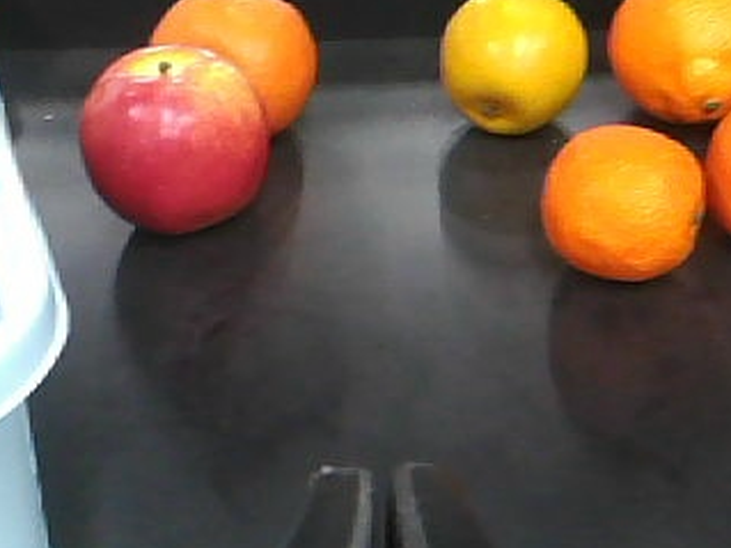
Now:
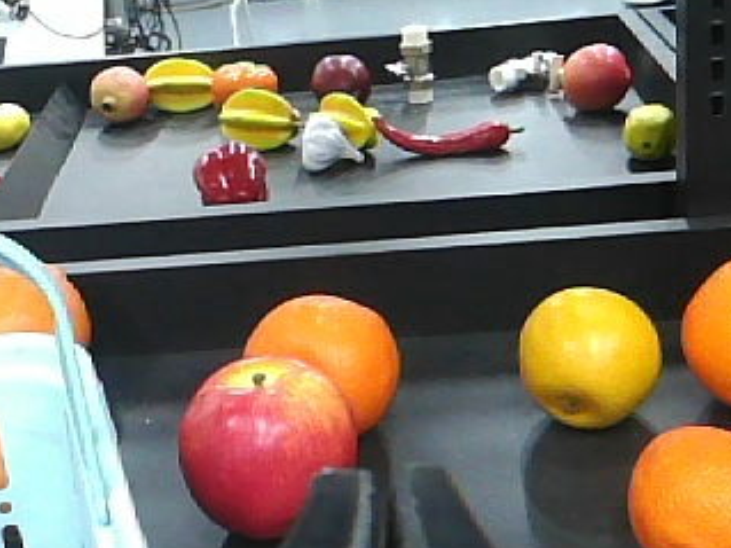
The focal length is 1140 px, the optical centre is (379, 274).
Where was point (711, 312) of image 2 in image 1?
[642, 14]
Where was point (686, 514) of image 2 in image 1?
[598, 211]
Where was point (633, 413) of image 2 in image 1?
[553, 120]
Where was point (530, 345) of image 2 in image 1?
[453, 45]
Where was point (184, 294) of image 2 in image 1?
out of view
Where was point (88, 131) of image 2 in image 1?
out of view
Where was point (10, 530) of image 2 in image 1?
out of view
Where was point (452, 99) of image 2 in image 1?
out of view
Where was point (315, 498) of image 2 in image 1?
on the gripper
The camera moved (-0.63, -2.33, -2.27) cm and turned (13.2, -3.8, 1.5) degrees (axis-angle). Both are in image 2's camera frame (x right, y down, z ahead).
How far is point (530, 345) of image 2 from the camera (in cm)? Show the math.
In image 1: (453, 45)
Lens distortion: small
Without the rotation = (453, 45) rotated by (-13.2, 3.8, -1.5) degrees = (525, 307)
Disparity in y = 307 - 345 = -38 px
Pixels from centre = 307 - 274 = 33 px
Depth = (focal length × move down - pixels from centre × move ahead) / disparity = (1140 × (-2.33) - 33 × (-2.27)) / (-38) = (-2656.2 - (-74.91)) / (-38) = -2581.29 / (-38) = 67.9 cm
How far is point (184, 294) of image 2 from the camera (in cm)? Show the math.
In image 1: out of view, so can't triangulate
Depth ≈ 83.9 cm
